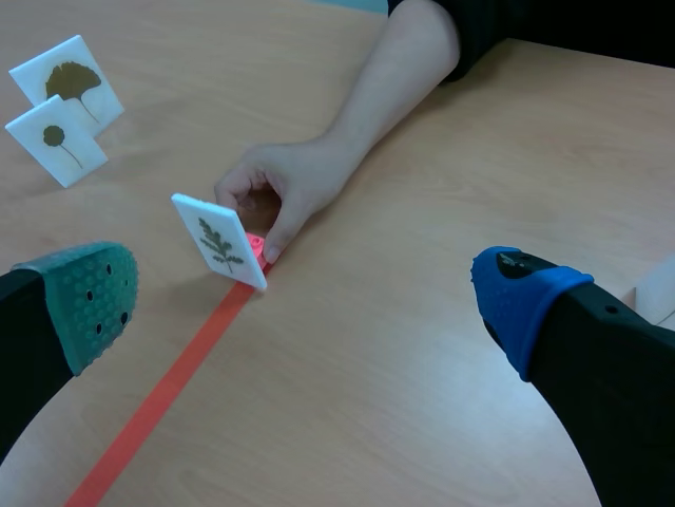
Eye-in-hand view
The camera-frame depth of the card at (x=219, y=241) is 32 centimetres.
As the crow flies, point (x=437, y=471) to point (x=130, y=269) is 25 centimetres.
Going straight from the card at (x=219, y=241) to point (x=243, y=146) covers 18 centimetres.
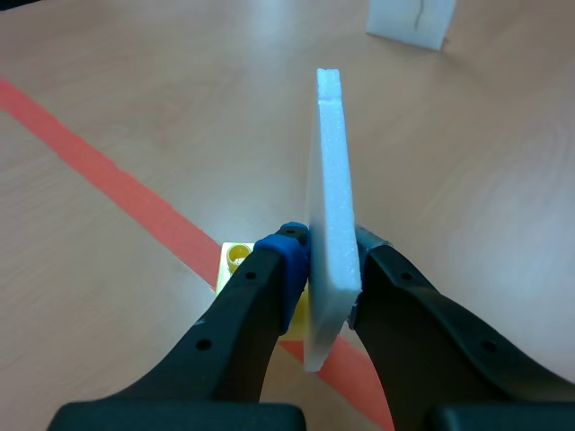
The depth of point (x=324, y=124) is 10 centimetres.
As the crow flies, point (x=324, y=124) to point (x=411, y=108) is 20 centimetres.
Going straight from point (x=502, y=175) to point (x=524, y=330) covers 11 centimetres.
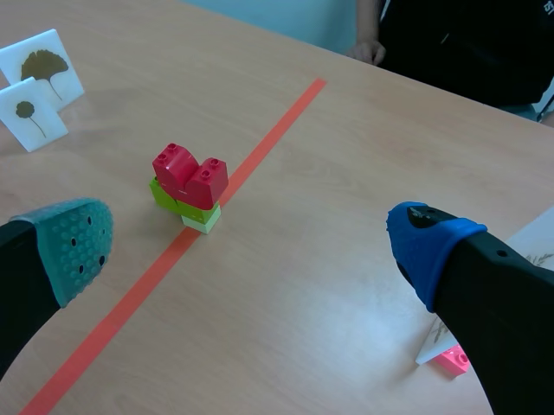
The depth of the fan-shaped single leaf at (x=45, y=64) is 45 centimetres.
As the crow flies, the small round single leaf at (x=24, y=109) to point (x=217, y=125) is 24 centimetres.
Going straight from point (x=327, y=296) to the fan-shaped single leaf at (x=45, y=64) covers 47 centimetres.
